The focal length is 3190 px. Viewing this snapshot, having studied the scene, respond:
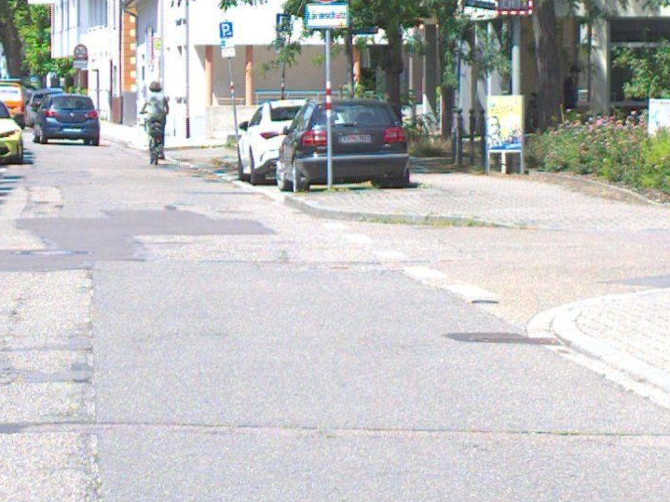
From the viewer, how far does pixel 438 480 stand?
12.9 m

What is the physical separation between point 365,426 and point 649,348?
15.9 feet

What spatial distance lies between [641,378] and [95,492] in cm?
615

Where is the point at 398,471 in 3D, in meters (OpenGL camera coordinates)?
(0.26, -0.89, -13.08)

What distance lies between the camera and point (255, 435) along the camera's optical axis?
47.4 ft

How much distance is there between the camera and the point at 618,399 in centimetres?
1651

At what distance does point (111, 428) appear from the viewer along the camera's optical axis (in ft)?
47.8

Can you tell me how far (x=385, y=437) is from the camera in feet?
47.8

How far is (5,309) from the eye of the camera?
22.9 meters

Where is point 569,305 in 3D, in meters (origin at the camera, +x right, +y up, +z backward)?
(1.71, -0.40, -23.45)

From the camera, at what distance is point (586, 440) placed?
14490 millimetres

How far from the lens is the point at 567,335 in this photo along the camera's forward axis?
20.9 metres

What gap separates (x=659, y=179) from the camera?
144 ft

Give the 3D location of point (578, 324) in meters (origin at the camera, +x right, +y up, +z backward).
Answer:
(1.62, -0.49, -21.49)
